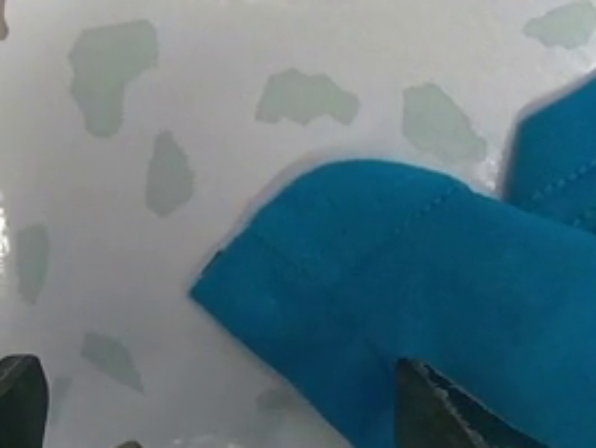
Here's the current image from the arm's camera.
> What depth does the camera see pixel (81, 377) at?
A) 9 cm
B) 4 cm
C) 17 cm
C
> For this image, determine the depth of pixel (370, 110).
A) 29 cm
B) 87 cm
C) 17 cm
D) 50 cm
C
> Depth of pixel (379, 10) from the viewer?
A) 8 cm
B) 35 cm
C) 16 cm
C
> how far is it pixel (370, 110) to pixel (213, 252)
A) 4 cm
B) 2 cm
A
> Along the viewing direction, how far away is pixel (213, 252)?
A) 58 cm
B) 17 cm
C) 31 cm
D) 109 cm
B
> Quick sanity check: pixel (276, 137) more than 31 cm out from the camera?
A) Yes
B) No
B
